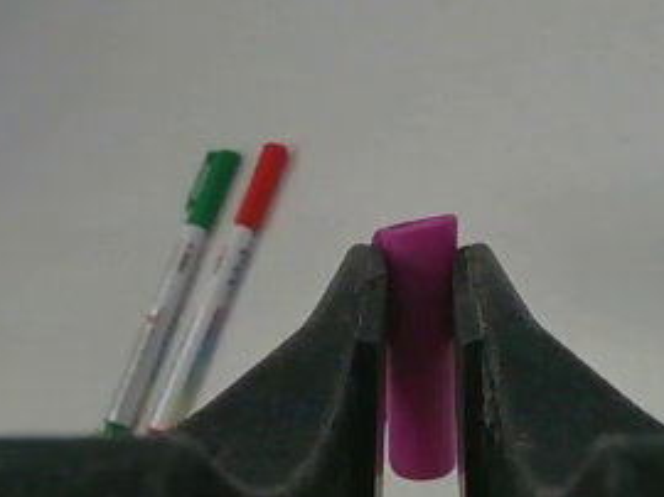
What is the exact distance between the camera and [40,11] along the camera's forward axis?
2.104 ft

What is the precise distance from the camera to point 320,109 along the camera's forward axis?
0.453 meters

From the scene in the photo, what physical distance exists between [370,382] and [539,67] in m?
0.315

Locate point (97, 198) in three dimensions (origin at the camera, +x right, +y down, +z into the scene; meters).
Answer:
(-0.120, -0.027, 0.512)

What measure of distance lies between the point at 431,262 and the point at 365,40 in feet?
1.091

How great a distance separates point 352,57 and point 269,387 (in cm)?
37.9

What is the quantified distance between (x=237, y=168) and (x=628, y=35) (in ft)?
0.631

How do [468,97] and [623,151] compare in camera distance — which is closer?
[623,151]

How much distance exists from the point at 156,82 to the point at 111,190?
68mm

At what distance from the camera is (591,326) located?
32.9cm

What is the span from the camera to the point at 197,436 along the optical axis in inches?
3.16

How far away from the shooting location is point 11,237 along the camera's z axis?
53.7cm

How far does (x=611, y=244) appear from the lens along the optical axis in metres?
0.338

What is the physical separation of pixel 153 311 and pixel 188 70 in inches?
5.90

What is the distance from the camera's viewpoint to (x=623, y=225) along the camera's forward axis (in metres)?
0.339

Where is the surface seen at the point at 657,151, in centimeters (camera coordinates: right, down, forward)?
(12.0, -3.6, 34.4)

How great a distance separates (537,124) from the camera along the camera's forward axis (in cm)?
38.0

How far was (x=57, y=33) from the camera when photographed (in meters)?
0.615

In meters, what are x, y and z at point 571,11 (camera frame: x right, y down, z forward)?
(0.102, -0.101, 0.397)
